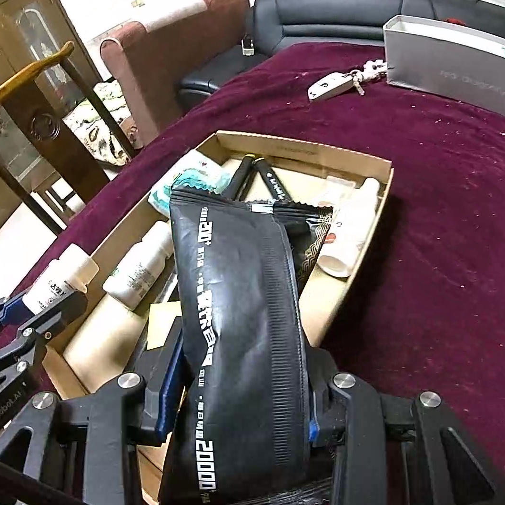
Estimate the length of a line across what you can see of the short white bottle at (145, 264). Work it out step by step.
Actual size: about 3.4 cm
Endpoints: (127, 251), (159, 275)
Apparent size = sqrt((159 - 127)^2 + (275 - 251)^2) = 40 px
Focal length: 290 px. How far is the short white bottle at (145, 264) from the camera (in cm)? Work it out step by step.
Depth = focal length * actual size / apparent size = 290 * 3.4 / 40 = 24.6 cm
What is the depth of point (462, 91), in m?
0.282
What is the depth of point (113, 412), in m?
0.061
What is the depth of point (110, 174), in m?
1.874
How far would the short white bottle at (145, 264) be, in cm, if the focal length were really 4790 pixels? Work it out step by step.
Depth = focal length * actual size / apparent size = 4790 * 3.4 / 40 = 407.1 cm
